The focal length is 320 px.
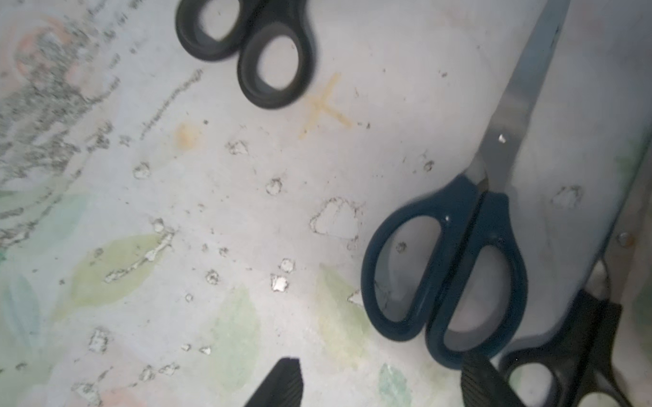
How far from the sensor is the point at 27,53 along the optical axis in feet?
0.57

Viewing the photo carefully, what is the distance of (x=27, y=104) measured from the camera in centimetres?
17.6

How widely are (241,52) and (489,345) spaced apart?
0.527ft

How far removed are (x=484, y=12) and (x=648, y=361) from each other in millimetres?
153

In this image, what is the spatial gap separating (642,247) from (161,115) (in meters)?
0.22

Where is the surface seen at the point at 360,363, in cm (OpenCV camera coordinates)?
(1.6, 6.6, 14.7)

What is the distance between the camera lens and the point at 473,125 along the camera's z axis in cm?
13.0

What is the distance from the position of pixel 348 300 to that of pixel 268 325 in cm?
3.9

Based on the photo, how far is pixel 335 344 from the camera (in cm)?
14.9

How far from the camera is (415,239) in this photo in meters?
0.14

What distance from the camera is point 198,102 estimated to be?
0.515 ft

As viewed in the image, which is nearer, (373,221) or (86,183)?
(373,221)

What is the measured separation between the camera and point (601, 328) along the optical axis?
12.0 cm

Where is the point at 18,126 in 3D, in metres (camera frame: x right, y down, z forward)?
(-0.147, -0.036, 0.178)

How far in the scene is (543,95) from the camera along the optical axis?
0.402 ft

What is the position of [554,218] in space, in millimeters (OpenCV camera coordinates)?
(97, 6, 124)

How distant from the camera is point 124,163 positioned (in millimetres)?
166

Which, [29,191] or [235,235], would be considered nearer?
[235,235]

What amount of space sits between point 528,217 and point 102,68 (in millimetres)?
206

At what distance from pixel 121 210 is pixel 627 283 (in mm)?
228

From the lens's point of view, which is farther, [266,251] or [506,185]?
[266,251]
